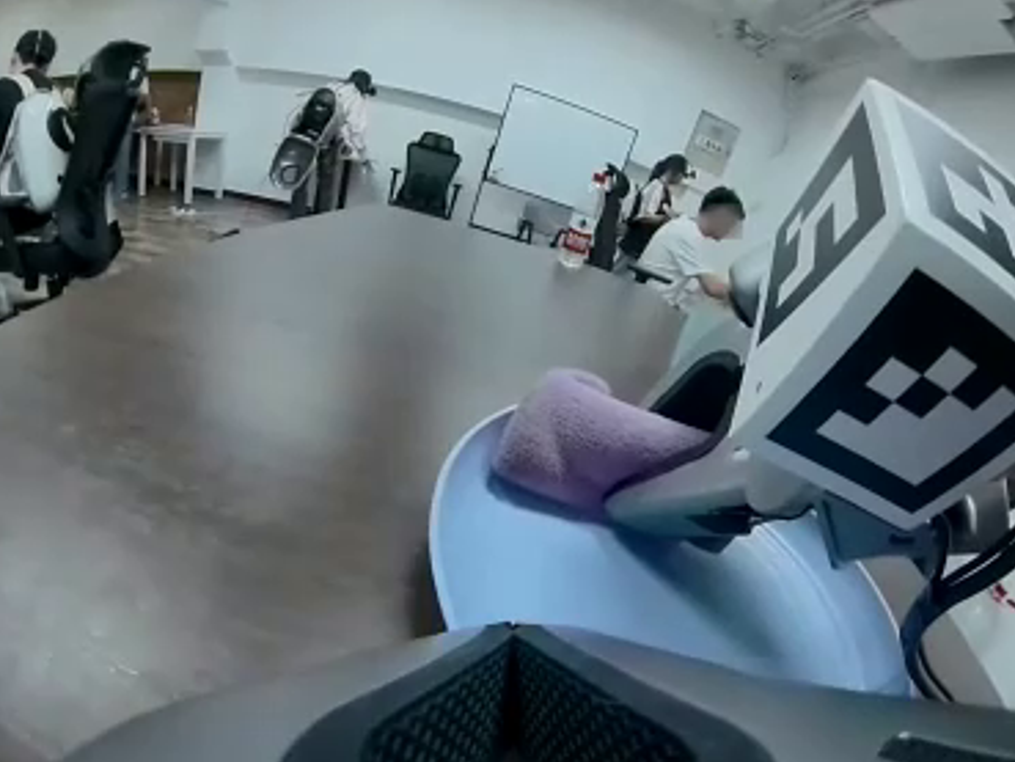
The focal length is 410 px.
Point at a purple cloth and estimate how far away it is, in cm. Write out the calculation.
Position in the image: (573, 438)
Opposite edges: (568, 507), (623, 402)
Size in the image = √((623 - 568)² + (507 - 402)²) = 119 px
Physical size ≈ 5.9 cm
Depth = focal length × physical size / size in the image = 410 × 5.9 / 119 = 20.3 cm
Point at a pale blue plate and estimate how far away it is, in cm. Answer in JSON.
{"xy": [763, 606], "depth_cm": 18.4}
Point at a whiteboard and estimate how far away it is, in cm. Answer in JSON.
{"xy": [554, 147], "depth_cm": 368.5}
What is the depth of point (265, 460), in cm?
18.8
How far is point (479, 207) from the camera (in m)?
3.998
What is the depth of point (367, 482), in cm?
19.8
